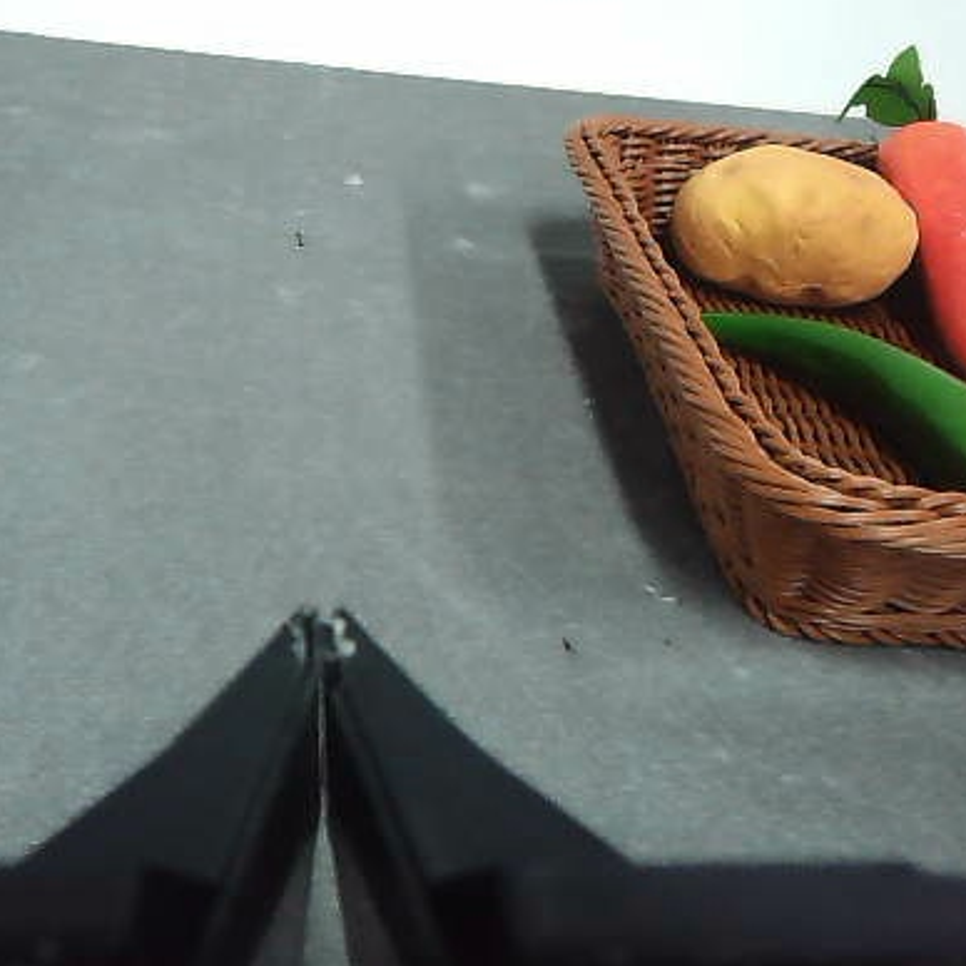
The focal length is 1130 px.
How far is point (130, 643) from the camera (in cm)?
28.6
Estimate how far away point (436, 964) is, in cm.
7.2
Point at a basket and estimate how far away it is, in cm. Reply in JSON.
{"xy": [837, 548], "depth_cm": 27.6}
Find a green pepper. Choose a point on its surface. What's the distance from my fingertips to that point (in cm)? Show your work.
Where the fingertips would meet: pixel (321, 648), depth ≈ 13.3 cm
Green pepper: pixel (954, 431), depth ≈ 34.6 cm
Ahead = object depth - fingertip depth = 34.6 - 13.3 = 21.3 cm
Right of the fingertips ≈ 19.2 cm
Down from the fingertips ≈ -2.3 cm
Total distance = √(ahead² + right² + down²) = √(21.3² + 19.2² + (-2.3)²) = 28.8 cm
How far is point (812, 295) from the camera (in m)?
0.457
